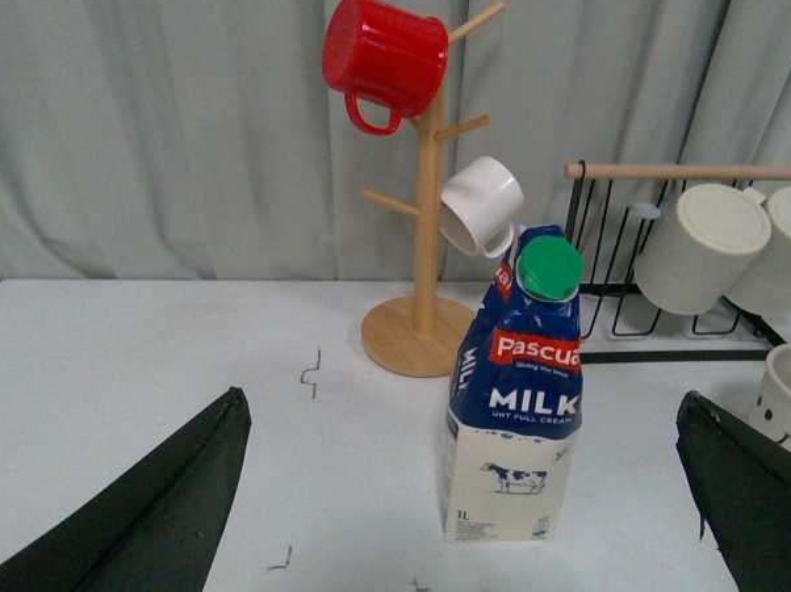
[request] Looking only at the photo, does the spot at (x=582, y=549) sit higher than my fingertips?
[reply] No.
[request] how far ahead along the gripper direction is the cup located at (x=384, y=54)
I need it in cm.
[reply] 30.1 cm along the approach axis.
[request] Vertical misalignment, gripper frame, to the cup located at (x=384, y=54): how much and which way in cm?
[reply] A correction of 2.9 cm up.
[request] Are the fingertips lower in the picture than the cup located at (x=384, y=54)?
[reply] Yes.
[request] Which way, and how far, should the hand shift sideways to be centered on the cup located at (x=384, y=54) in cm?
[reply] Close to 2.3 cm left.
